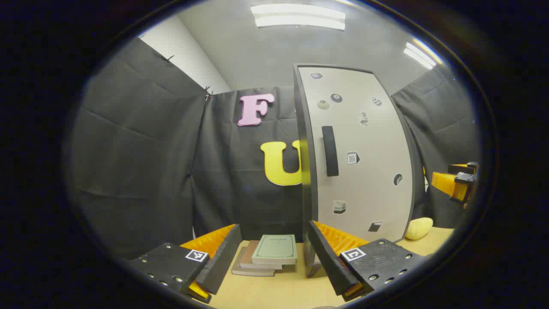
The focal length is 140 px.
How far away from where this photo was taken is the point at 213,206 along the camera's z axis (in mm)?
840

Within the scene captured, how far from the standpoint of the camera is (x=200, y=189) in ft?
2.844

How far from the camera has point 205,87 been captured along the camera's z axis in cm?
118.7

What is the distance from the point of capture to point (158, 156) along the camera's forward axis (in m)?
0.617

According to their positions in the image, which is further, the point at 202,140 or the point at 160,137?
the point at 202,140

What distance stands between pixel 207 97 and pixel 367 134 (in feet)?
4.524

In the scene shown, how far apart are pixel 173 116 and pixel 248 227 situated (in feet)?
3.413

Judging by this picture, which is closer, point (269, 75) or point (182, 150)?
point (182, 150)

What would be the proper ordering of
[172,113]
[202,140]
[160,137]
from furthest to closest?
1. [202,140]
2. [172,113]
3. [160,137]

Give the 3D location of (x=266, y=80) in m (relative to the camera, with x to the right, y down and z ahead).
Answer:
(-0.143, -1.669, 2.315)

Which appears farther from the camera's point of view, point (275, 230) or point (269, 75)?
point (269, 75)

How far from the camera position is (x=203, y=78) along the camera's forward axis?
148.6 centimetres

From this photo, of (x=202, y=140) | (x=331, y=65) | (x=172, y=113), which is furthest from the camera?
(x=202, y=140)

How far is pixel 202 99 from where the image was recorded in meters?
1.125

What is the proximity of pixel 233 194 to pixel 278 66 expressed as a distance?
235.8cm

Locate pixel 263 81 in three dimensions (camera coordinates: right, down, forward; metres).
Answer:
(-0.194, -1.661, 2.337)

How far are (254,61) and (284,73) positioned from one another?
2.027 ft

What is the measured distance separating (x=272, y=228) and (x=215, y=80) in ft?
8.146

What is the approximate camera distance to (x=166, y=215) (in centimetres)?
56.1

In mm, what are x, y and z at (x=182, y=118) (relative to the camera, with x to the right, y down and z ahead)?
(-704, -329, 861)

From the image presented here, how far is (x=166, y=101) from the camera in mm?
670

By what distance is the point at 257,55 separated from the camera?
1665 mm

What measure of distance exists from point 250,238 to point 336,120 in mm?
943
